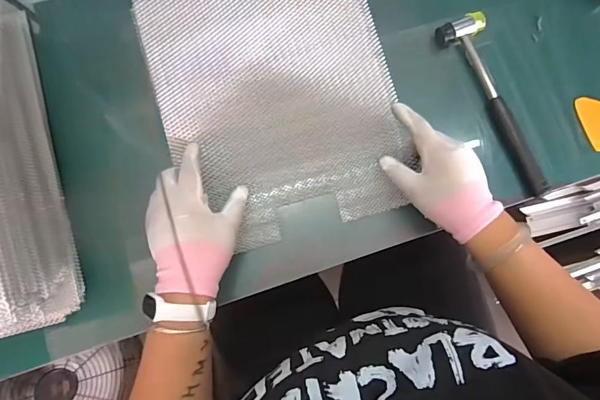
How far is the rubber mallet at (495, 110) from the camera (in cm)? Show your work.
Opposite edges: (464, 14), (533, 196)
Physical size ~ 24.3 cm
Apparent size = sqrt((533 - 464)**2 + (196 - 14)**2) = 195 px
Focal length ~ 410 px
Distance from the camera = focal length * physical size / apparent size = 410 * 24.3 / 195 = 51.1 cm
